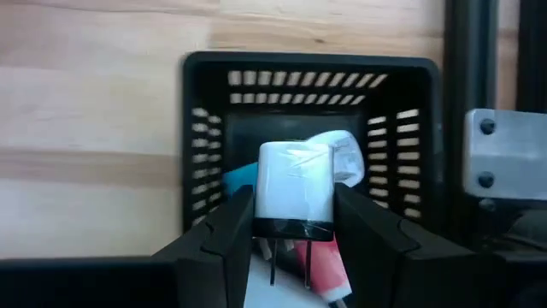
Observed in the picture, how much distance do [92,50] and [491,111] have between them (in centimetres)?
23.4

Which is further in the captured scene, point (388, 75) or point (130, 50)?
point (130, 50)

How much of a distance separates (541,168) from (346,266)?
5.98 inches

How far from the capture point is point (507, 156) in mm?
157

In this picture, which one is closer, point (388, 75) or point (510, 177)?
point (388, 75)

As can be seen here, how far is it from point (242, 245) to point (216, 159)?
0.075m

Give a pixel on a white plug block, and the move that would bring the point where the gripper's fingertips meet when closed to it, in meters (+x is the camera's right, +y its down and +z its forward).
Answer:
(294, 185), offset (-0.002, -0.007, -0.011)

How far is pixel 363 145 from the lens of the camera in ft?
0.565

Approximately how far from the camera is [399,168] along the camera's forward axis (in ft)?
0.466

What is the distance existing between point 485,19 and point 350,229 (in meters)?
0.169

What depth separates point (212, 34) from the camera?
167 mm

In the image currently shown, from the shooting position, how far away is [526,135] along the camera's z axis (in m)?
0.159

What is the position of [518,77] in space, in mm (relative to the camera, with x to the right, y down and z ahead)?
(164, -50, 183)

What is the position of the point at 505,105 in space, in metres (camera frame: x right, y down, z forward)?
(0.155, -0.031, 0.181)

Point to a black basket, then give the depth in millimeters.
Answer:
(205, 162), 130 millimeters

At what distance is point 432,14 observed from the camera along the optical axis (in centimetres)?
18.0

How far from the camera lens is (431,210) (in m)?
0.123

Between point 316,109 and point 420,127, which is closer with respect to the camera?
point 420,127

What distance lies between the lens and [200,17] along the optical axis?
16.7 centimetres
